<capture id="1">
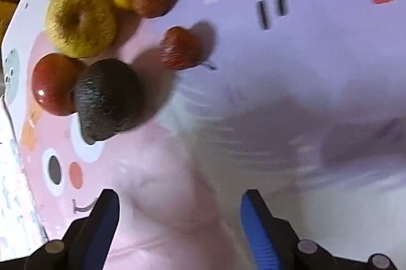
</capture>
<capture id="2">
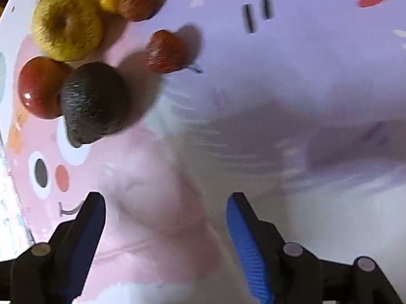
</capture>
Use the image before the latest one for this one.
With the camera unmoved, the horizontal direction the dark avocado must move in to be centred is right.
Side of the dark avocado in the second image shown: left.
